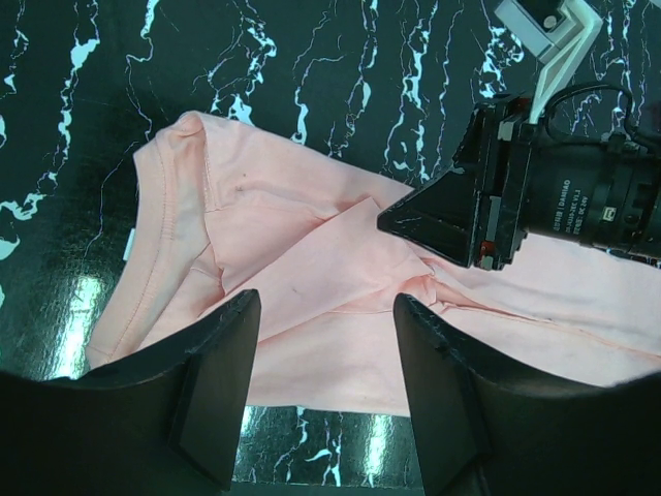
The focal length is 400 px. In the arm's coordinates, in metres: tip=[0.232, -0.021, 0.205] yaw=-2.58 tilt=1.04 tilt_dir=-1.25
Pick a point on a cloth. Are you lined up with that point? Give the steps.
Cloth: at (246, 209)
Where the gripper would land if lowered vertically: (236, 301)
Gap right in the image ~ 0.003 m
Gap up in the image ~ 0.074 m
Image right, in the arm's axes = (cos(yaw), sin(yaw)) = (cos(-2.58), sin(-2.58)) = (-0.846, -0.533)
Image up, in the arm's axes = (-sin(yaw), cos(yaw)) = (0.533, -0.846)
Move = gap right * image right + gap up * image up = 0.003 * (-0.846, -0.533) + 0.074 * (0.533, -0.846) = (0.037, -0.064) m
Target = tip + move = (0.232, -0.021) + (0.037, -0.064) = (0.269, -0.085) m
Length of the move = sqrt(0.037**2 + (-0.064)**2) = 0.074 m
Lined up (within 0.02 m)? 0.074 >= 0.02, so no
